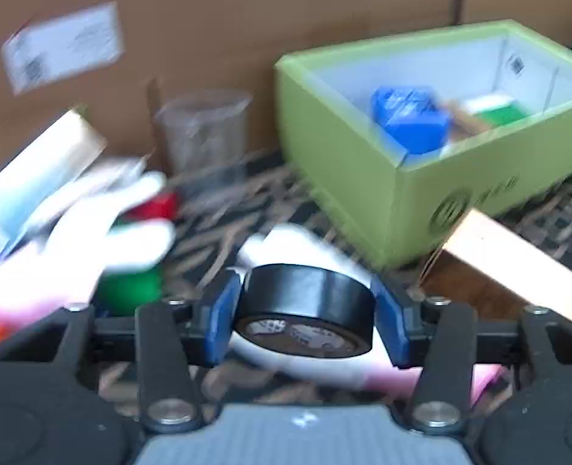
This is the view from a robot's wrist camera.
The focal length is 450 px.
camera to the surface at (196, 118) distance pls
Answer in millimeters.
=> About 299 mm.
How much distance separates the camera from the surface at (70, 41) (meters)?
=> About 0.263 m from the camera.
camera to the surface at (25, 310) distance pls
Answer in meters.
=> 0.204 m from the camera.
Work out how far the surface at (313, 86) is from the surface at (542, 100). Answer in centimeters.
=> Roughly 27.4 cm.
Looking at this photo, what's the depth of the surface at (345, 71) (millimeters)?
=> 363 mm, roughly.
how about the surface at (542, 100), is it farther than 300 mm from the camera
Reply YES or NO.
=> YES
